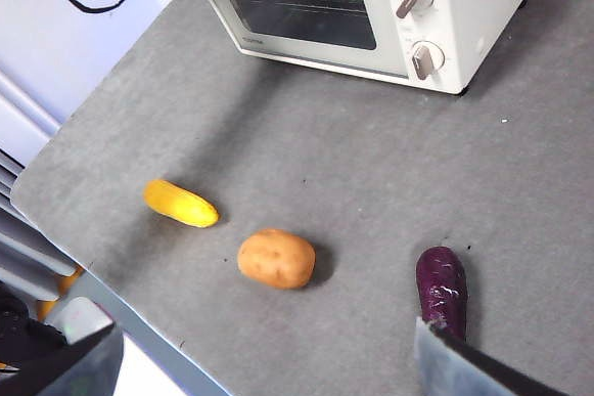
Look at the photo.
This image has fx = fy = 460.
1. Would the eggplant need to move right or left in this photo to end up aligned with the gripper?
left
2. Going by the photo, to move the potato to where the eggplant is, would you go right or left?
right
